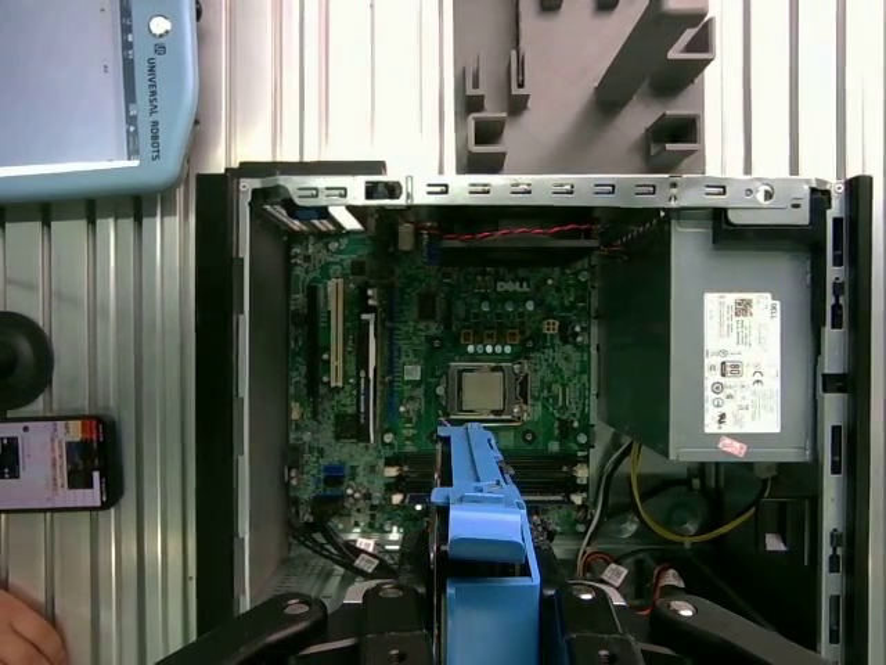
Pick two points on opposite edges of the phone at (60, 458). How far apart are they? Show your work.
Physical size ≈ 7.8 cm
Edge pixels: (60, 416), (60, 510)
Size in pixels = 510 - 416 = 94 px
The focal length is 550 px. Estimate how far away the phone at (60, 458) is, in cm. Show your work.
Depth = focal length * physical size / size in pixels = 550 * 7.8 / 94 = 45.6 cm
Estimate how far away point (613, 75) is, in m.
0.41
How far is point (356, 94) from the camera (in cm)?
45.8
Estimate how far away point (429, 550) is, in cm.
13.8
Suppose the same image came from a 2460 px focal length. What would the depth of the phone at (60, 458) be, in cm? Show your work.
Depth = focal length * physical size / size in pixels = 2460 * 7.8 / 94 = 204.1 cm
